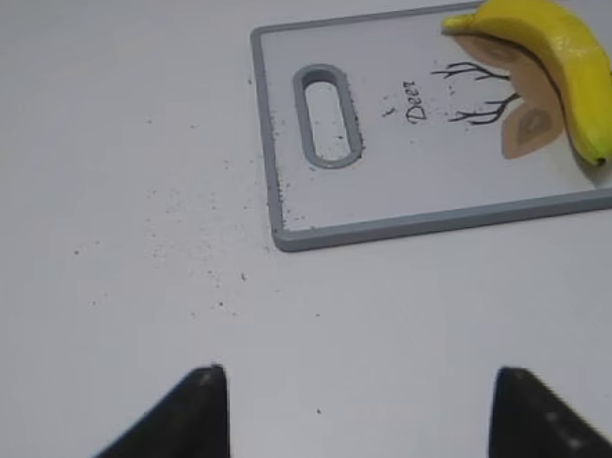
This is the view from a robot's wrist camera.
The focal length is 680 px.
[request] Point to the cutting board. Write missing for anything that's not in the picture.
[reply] (301, 223)
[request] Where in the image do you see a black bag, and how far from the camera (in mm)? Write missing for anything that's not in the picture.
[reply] missing
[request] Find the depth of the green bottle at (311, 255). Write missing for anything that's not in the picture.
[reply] missing
